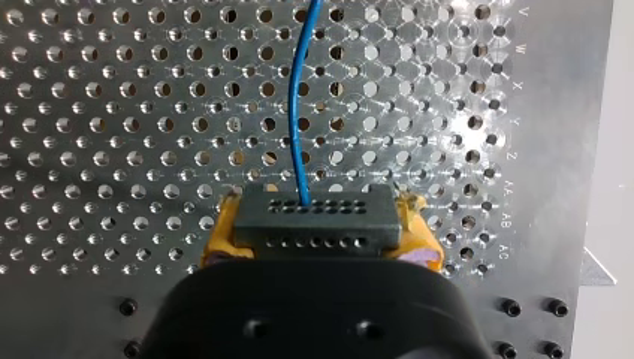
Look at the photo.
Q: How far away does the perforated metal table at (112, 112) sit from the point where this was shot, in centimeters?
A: 27.3 centimeters
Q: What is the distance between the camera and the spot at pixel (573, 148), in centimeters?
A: 27.7 centimeters
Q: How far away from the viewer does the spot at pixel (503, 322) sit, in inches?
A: 11.8 inches
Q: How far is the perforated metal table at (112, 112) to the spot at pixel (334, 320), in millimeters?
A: 245 millimeters
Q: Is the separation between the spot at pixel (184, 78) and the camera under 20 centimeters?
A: no
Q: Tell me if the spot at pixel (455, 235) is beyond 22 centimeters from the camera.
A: yes
